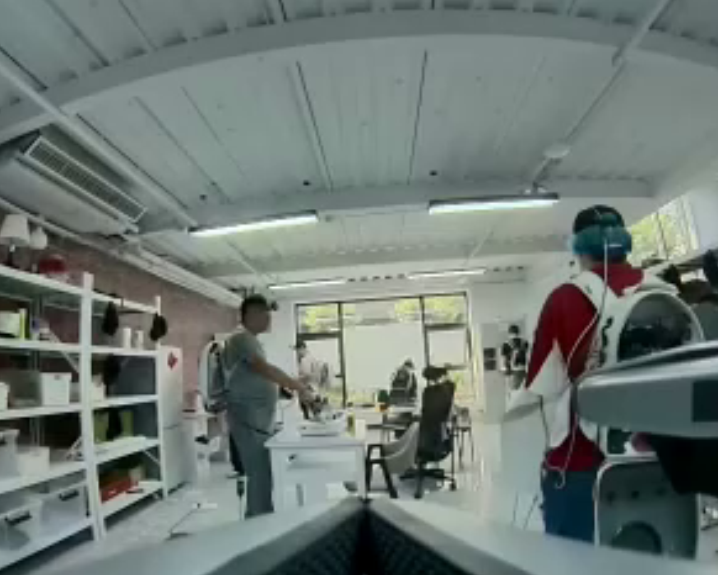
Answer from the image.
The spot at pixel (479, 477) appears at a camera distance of 3.31 meters.
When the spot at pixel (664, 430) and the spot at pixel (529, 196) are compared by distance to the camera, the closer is the spot at pixel (664, 430).
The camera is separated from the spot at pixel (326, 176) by 3.28 meters.
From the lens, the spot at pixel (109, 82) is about 1.67 meters away.
